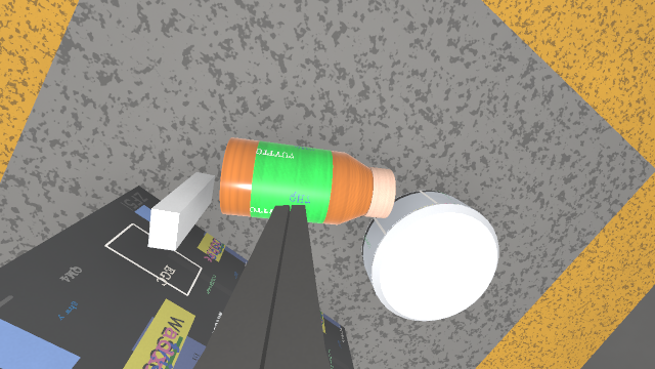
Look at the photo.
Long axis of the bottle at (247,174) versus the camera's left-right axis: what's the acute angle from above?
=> Approx. 9°.
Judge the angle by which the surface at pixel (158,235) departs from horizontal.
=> Approx. 0°.
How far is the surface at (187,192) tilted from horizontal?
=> Approx. 90°.
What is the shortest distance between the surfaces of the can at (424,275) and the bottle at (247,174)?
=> Approx. 0.5 centimetres.
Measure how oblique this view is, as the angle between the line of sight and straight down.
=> Approx. 18°.
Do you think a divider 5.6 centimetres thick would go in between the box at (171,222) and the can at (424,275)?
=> Yes.
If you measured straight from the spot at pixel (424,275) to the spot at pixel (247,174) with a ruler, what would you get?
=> Approx. 12.4 centimetres.
